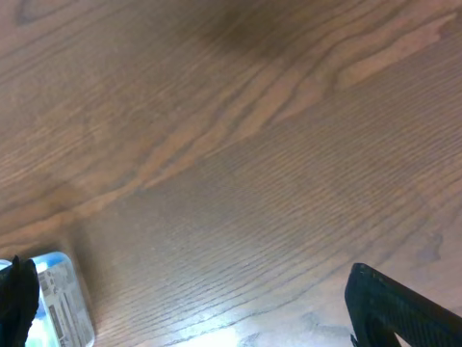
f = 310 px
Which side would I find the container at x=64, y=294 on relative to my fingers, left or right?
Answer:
For the container at x=64, y=294, it's left.
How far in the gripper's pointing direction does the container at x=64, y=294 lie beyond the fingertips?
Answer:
Approximately 6.7 in.
